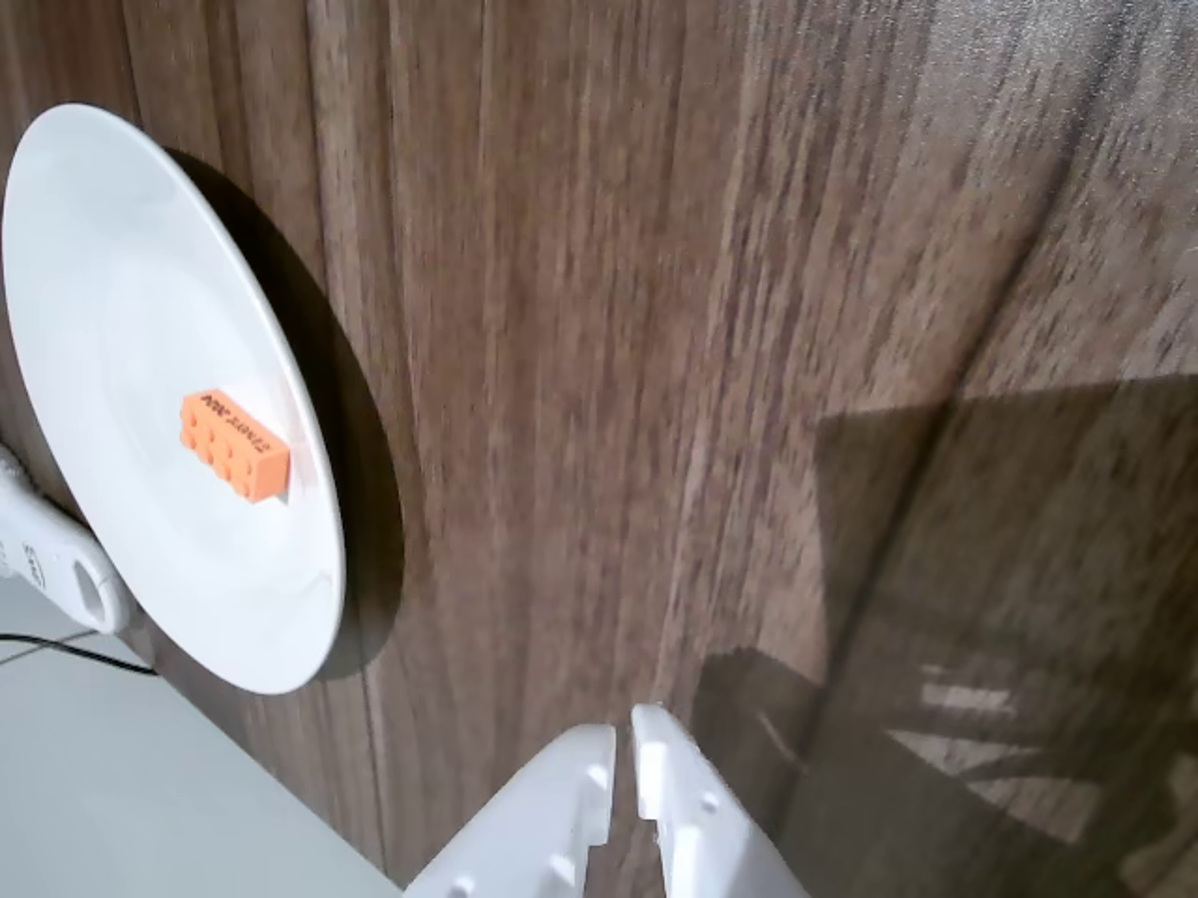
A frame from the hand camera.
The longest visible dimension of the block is 1.7 in.
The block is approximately 0.8 in in width.
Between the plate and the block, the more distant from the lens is the plate.
